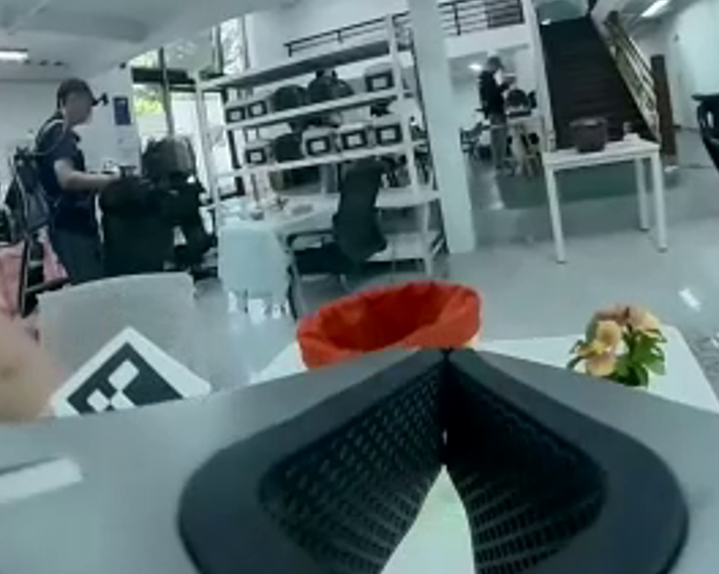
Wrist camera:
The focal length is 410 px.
Does this frame include the container? yes
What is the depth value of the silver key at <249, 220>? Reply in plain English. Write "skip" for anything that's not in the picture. skip
